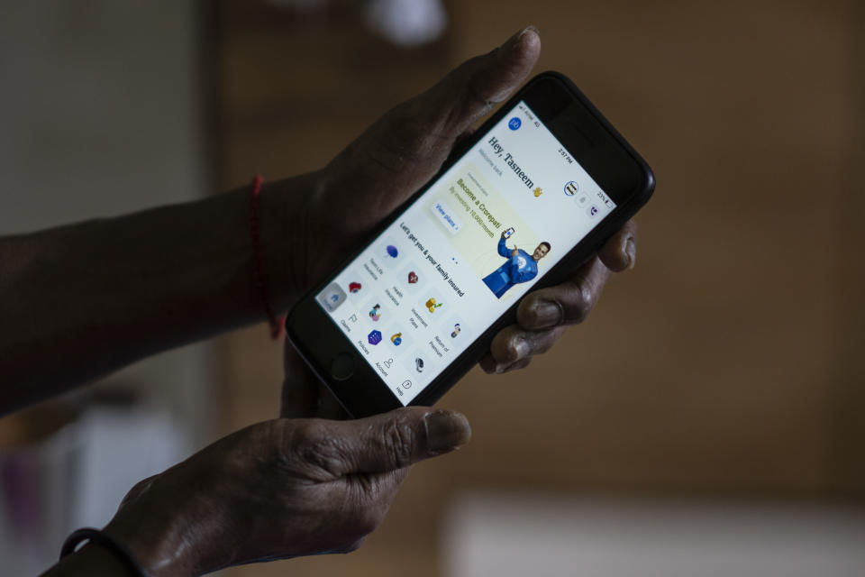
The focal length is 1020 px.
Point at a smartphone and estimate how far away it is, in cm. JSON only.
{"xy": [469, 251], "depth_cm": 35.6}
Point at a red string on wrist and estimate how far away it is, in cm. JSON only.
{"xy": [260, 260], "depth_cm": 39.8}
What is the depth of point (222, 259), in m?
0.397
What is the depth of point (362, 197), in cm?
38.2
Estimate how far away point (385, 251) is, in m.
0.364
